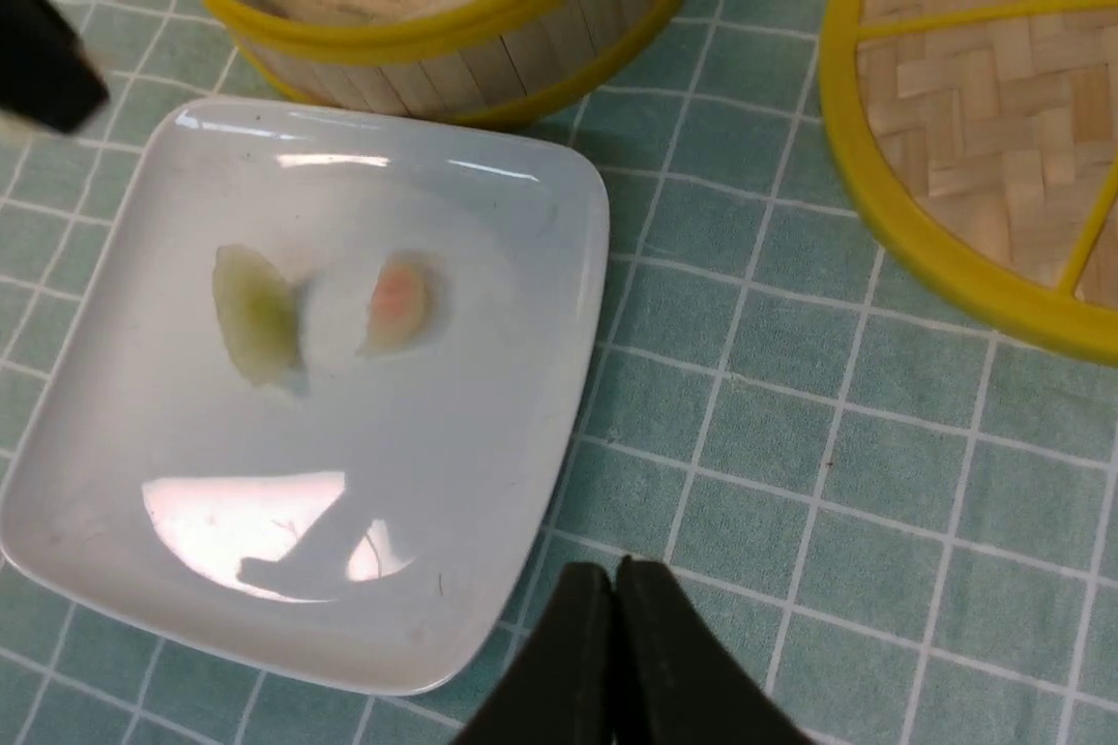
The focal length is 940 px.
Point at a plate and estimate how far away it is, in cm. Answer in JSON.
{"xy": [311, 436], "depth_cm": 40.1}
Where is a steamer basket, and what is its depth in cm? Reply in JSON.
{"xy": [446, 71], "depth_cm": 39.0}
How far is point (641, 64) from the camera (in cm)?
41.9
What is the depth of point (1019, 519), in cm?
33.0
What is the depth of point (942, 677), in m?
0.321
